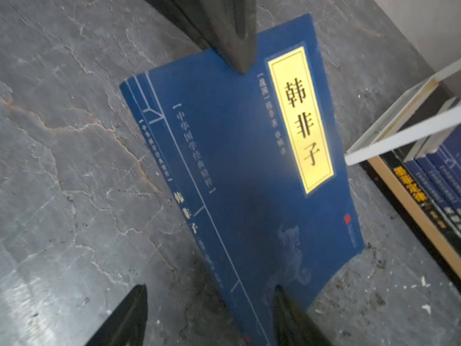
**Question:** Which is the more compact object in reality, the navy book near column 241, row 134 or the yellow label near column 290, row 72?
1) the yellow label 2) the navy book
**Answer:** 1)

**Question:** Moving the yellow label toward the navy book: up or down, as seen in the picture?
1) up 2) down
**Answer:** 2)

